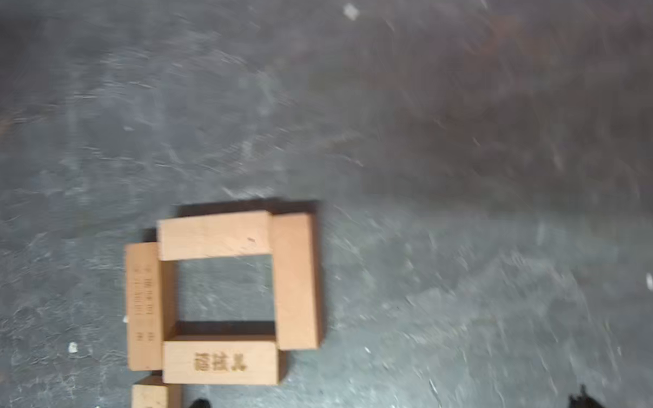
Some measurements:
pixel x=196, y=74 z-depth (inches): 10.6
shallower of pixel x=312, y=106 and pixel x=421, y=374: pixel x=421, y=374
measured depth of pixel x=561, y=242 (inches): 7.4
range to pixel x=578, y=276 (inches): 7.3
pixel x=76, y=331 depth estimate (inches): 11.2
